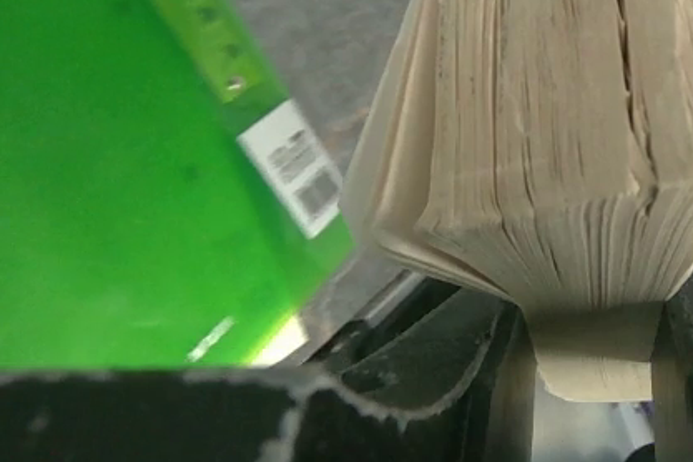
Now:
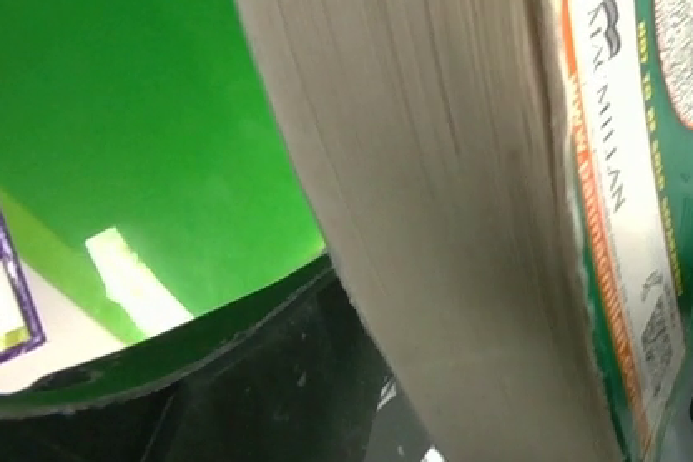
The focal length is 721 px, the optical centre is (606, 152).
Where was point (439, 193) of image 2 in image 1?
moved
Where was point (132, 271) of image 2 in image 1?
out of view
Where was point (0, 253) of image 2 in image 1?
out of view
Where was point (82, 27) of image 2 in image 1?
out of view
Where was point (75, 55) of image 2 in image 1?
out of view
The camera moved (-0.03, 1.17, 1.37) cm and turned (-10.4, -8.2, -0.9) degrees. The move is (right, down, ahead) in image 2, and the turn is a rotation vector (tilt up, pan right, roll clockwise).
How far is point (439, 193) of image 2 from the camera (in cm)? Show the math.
Same point in image 1: it moved, so can't triangulate
Depth ≈ 8.0 cm
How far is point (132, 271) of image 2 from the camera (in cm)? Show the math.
Same point in image 1: out of view, so can't triangulate
Depth ≈ 28.7 cm
